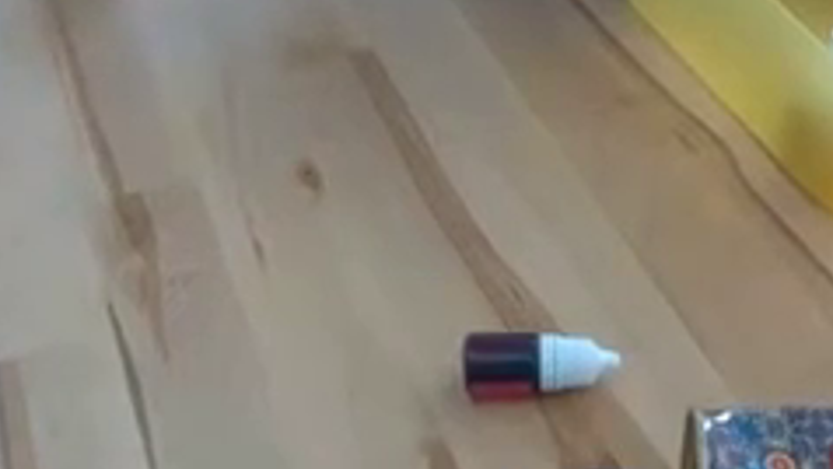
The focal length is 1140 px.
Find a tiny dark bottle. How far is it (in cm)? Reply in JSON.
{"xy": [533, 365], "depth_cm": 35.2}
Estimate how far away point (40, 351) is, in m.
0.386
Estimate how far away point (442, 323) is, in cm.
38.4
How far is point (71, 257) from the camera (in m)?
0.414
